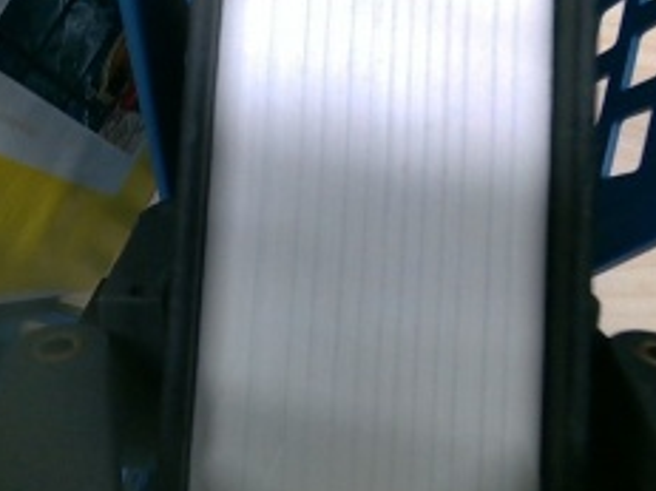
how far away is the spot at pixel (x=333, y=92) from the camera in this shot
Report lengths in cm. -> About 6.2 cm.
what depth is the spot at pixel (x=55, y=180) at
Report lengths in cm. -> About 16.2 cm.
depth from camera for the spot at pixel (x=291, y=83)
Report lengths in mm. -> About 62 mm.
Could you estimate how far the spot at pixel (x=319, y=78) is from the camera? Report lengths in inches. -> About 2.4 in.
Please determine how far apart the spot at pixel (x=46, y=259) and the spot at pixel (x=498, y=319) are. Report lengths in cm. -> About 15.9 cm.
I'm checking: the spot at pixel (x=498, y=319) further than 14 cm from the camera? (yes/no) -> No.
